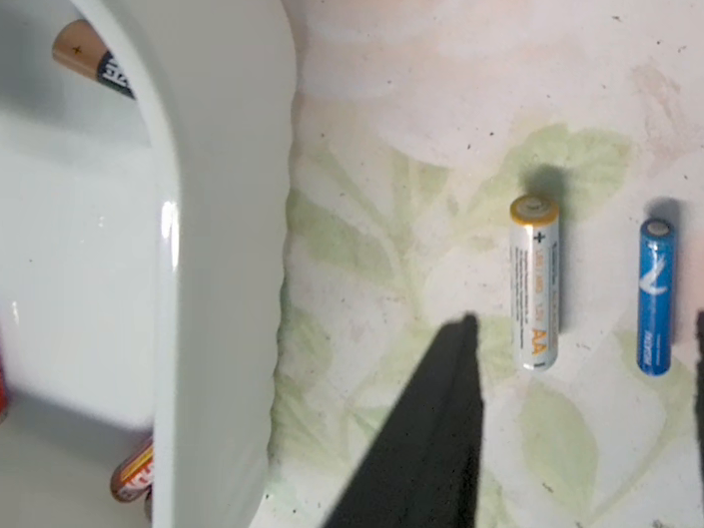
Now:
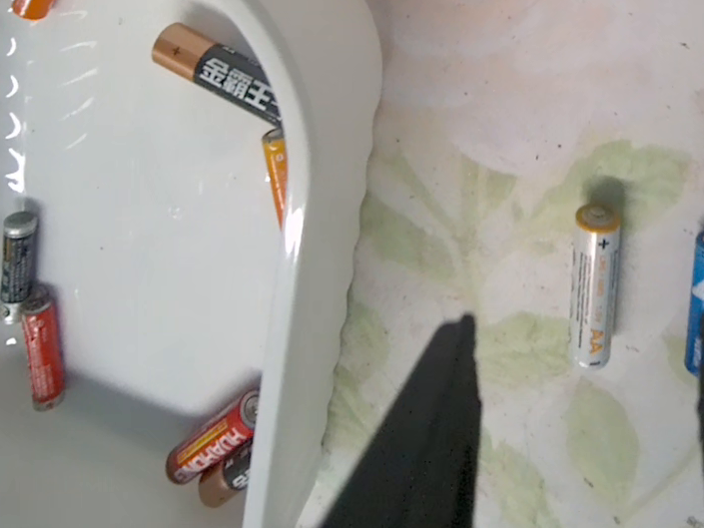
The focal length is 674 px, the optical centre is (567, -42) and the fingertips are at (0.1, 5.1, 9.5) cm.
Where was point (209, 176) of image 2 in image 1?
[126, 181]
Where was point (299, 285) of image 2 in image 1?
[185, 295]
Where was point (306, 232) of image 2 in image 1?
[185, 238]
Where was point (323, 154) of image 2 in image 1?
[206, 154]
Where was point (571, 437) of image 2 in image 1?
[526, 441]
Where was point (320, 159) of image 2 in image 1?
[200, 159]
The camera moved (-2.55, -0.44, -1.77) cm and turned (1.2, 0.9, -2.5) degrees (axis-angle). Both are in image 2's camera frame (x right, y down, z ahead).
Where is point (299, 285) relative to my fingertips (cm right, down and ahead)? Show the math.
Match in image 1: (185, 295)
Lens distortion: small
Without the rotation = (185, 295) rotated by (-1.2, -0.9, 2.5) degrees = (152, 298)
Disparity in x = 152 - 299 = -147 px
Pixels from centre = 152 - 567 = -415 px
Depth = (focal length * move right - pixels from centre * move ahead) / disparity = (674 * (-2.55) - (-415) * (-1.77)) / (-147) = (-1718.7 - 734.55) / (-147) = -2453.25 / (-147) = 16.7 cm
Right of the camera ≈ -6.7 cm
Down from the camera ≈ 7.6 cm
Offset = (right, down, depth) - fingertips = (-6.7, 7.6, 16.7) - (0.1, 5.1, 9.5) = (-6.8, 2.5, 7.2) cm
Between the fingers? no
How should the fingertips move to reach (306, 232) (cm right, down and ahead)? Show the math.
Match in image 1: (185, 238)
Lens distortion: small
Without the rotation = (185, 238) rotated by (-1.2, -0.9, 2.5) degrees = (155, 240)
Disparity in x = 155 - 306 = -151 px
Pixels from centre = 155 - 567 = -412 px
Depth = (focal length * move right - pixels from centre * move ahead) / disparity = (674 * (-2.55) - (-412) * (-1.77)) / (-151) = (-1718.7 - 729.24) / (-151) = -2447.94 / (-151) = 16.2 cm
Right of the camera ≈ -6.3 cm
Down from the camera ≈ 6.1 cm
Offset = (right, down, depth) - fingertips = (-6.3, 6.1, 16.2) - (0.1, 5.1, 9.5) = (-6.4, 1.0, 6.7) cm
Between the fingers? no
